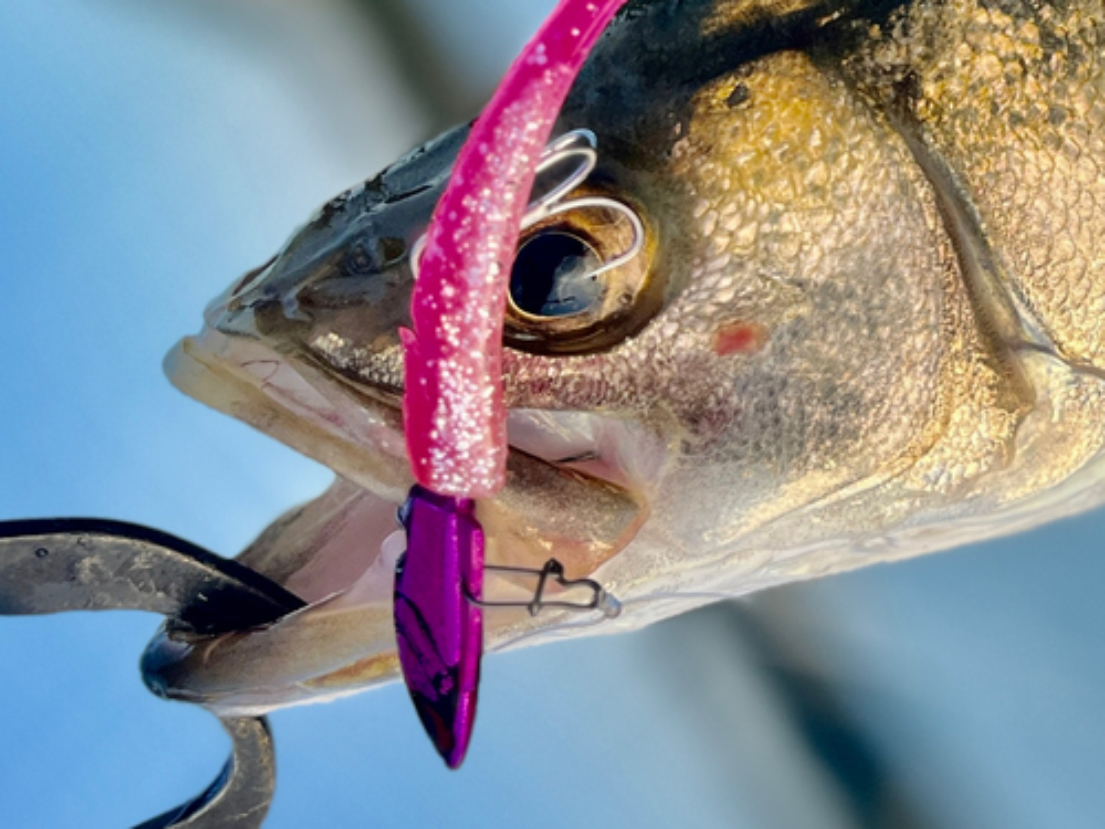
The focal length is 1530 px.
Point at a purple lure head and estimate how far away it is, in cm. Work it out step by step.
Position in the image: (440, 615)
Opposite edges: (436, 494), (451, 768)
Apparent span = sqrt((451 - 436)^2 + (768 - 494)^2) = 274 px
Actual span: about 2.5 cm
Distance = focal length * actual span / apparent span = 1530 * 2.5 / 274 = 14.0 cm
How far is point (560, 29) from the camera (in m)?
0.12
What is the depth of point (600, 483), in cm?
14.6
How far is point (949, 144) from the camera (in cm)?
13.8
